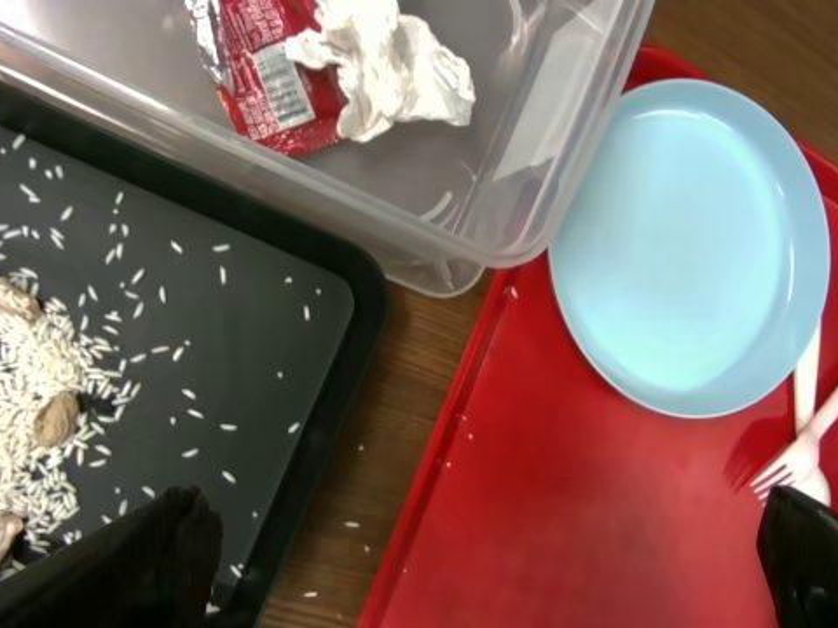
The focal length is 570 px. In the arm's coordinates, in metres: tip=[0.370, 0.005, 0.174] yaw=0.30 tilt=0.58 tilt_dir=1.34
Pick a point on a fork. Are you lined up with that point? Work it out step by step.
Fork: pixel (793, 464)
Where the gripper would land: (365, 399)
Offset right in the image ≈ 0.243 m
Offset up in the image ≈ -0.043 m
Image right, in the arm's axes = (cos(yaw), sin(yaw)) = (cos(0.30), sin(0.30)) = (0.955, 0.296)
Image up, in the arm's axes = (-sin(yaw), cos(yaw)) = (-0.296, 0.955)
Move = offset right · image right + offset up · image up = 0.243 · (0.955, 0.296) + (-0.043) · (-0.296, 0.955) = (0.245, 0.031) m
New position = tip + move = (0.370, 0.005) + (0.245, 0.031) = (0.615, 0.036) m
Length of the move = √(0.245² + 0.031²) = 0.247 m
Lined up (within 0.02 m)? 0.247 ≥ 0.02, so no
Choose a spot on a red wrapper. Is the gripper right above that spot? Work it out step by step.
Red wrapper: pixel (285, 103)
Where the gripper would land: (365, 399)
Offset right in the image ≈ -0.040 m
Offset up in the image ≈ 0.129 m
Image right, in the arm's axes = (cos(yaw), sin(yaw)) = (cos(0.30), sin(0.30)) = (0.955, 0.296)
Image up, in the arm's axes = (-sin(yaw), cos(yaw)) = (-0.296, 0.955)
Move = offset right · image right + offset up · image up = -0.040 · (0.955, 0.296) + 0.129 · (-0.296, 0.955) = (-0.076, 0.111) m
New position = tip + move = (0.370, 0.005) + (-0.076, 0.111) = (0.294, 0.116) m
Length of the move = √((-0.076)² + 0.111²) = 0.135 m
Lined up (within 0.02 m)? 0.135 ≥ 0.02, so no
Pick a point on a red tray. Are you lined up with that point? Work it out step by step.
Red tray: pixel (580, 520)
Where the gripper would land: (365, 399)
Offset right in the image ≈ 0.115 m
Offset up in the image ≈ -0.068 m
Image right, in the arm's axes = (cos(yaw), sin(yaw)) = (cos(0.30), sin(0.30)) = (0.955, 0.296)
Image up, in the arm's axes = (-sin(yaw), cos(yaw)) = (-0.296, 0.955)
Move = offset right · image right + offset up · image up = 0.115 · (0.955, 0.296) + (-0.068) · (-0.296, 0.955) = (0.130, -0.031) m
New position = tip + move = (0.370, 0.005) + (0.130, -0.031) = (0.500, -0.026) m
Length of the move = √(0.130² + (-0.031)²) = 0.134 m
Lined up (within 0.02 m)? 0.134 ≥ 0.02, so no
